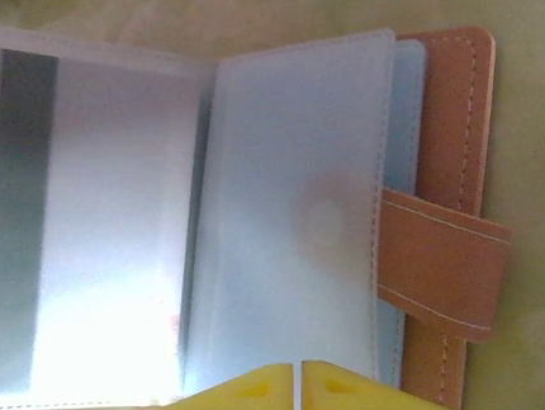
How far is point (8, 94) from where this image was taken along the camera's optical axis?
117 millimetres

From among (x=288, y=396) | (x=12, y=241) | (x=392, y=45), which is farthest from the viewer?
(x=12, y=241)

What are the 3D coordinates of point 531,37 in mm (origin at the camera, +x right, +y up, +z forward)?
(52, 33, 95)

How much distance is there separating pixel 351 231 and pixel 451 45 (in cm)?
4.4

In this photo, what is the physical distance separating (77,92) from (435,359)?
0.336 ft

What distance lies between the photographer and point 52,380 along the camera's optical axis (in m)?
0.125

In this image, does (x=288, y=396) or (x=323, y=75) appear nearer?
(x=288, y=396)

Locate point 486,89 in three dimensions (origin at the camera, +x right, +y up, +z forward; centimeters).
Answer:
(4.2, 2.3, 9.6)

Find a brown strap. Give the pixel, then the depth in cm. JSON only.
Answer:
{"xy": [440, 269], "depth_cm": 9.0}

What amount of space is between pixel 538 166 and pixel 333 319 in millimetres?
50

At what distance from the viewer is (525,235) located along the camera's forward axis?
94mm

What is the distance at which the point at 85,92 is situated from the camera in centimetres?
12.2

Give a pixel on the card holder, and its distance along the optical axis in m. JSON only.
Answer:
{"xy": [298, 217], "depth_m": 0.110}

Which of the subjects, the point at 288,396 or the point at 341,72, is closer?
the point at 288,396

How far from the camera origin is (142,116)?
0.423ft

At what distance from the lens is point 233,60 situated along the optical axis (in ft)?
0.427

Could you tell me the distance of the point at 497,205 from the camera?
0.321ft

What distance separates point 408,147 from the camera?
0.328 ft

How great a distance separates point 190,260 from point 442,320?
0.070 meters
